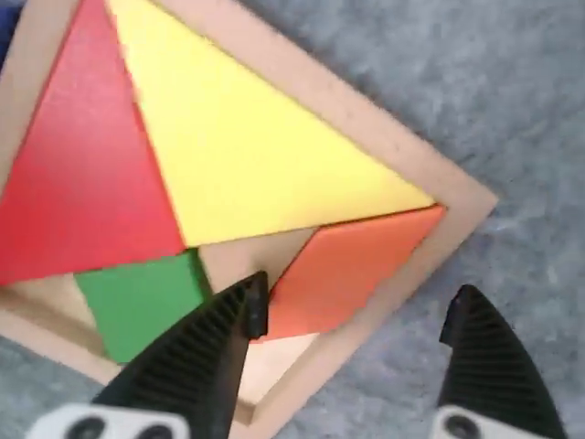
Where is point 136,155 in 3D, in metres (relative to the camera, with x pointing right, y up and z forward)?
(-0.045, 0.018, 0.114)

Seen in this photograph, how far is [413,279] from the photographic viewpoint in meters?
0.126

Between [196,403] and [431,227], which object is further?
[431,227]

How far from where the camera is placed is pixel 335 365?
0.141 metres

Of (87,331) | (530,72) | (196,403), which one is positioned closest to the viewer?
(196,403)

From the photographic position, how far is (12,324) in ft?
0.443

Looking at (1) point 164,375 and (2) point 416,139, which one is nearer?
(1) point 164,375

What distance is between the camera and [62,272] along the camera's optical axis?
0.424 ft

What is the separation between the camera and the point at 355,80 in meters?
0.108

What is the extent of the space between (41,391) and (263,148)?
4.80 inches

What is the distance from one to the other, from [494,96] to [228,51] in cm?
6.7

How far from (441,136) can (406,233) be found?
0.029 m

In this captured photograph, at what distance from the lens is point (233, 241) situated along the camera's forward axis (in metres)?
0.129

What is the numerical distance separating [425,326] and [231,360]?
6.7 centimetres

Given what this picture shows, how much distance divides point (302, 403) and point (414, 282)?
6.2cm

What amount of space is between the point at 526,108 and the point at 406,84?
0.101 feet

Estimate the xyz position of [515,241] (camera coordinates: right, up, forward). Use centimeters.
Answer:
(6.2, -0.6, 12.0)

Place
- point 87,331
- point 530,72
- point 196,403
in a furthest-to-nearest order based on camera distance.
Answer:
point 87,331, point 530,72, point 196,403

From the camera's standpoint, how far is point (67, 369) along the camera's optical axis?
0.473 ft

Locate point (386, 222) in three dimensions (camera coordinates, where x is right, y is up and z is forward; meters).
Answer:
(0.024, -0.001, 0.119)

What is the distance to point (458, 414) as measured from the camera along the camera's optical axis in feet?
0.248

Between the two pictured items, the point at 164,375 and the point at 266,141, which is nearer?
the point at 164,375

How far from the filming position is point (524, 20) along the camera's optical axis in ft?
0.318
